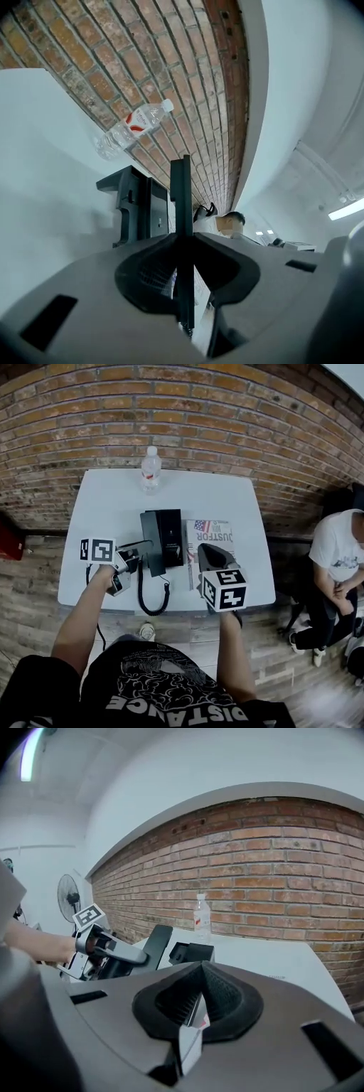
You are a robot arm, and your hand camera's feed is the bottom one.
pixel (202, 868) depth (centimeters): 53.8
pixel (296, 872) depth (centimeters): 28.2
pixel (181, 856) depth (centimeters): 60.2
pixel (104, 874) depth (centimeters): 139.6
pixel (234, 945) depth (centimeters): 42.2
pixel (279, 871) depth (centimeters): 32.7
